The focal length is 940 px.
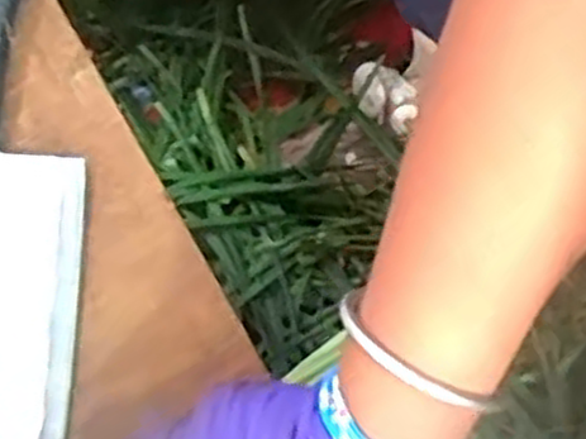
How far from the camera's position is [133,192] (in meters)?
0.46

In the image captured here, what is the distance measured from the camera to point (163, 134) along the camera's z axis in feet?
2.44

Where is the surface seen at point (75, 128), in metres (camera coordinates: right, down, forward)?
(-0.107, -0.045, 0.480)

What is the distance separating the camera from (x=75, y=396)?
0.44m

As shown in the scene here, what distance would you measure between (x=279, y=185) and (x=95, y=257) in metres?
0.21

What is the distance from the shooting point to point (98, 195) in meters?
0.46

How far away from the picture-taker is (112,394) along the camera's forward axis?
1.446 ft

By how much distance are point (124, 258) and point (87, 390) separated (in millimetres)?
63

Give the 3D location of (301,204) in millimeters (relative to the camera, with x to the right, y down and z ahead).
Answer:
(6, -10, 634)

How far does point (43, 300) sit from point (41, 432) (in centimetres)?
6.0

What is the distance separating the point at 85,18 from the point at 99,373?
431 millimetres

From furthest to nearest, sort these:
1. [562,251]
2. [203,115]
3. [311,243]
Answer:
[203,115]
[311,243]
[562,251]

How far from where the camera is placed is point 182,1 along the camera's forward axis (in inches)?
30.99

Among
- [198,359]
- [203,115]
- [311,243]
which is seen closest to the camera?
[198,359]

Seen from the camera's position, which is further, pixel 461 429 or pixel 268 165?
pixel 268 165

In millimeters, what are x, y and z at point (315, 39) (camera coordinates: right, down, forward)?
(19, -144, 766)

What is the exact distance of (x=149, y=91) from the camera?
77.9cm

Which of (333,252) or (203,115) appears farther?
(203,115)

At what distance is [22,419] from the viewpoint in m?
0.44

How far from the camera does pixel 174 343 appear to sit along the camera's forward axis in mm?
445

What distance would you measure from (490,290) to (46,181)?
0.840 ft

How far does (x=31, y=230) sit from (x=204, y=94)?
28.5cm

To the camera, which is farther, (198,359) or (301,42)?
(301,42)
